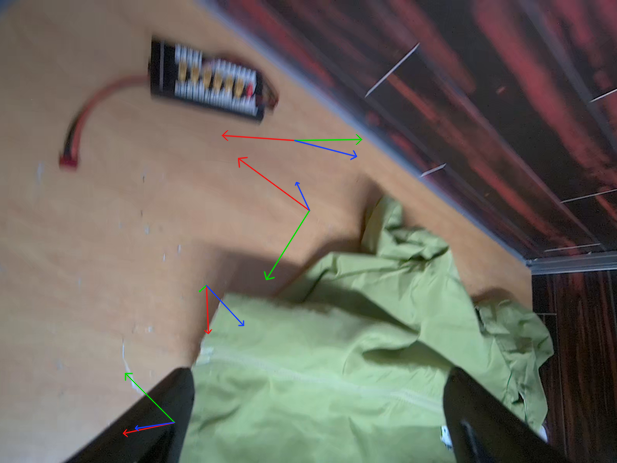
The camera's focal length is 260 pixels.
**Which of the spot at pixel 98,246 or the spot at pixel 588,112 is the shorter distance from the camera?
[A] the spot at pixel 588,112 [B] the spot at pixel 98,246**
B

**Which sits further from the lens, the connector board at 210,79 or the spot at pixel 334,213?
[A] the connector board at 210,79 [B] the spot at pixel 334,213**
B

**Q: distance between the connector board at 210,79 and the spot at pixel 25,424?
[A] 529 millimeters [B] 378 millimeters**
B

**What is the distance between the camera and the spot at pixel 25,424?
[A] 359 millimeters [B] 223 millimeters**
B

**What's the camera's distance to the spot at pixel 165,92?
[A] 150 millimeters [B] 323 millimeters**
B

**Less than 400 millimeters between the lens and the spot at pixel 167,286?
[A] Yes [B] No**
A

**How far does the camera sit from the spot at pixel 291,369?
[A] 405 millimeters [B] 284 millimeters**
B

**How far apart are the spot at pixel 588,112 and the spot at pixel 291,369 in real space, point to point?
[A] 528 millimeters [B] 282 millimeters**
A

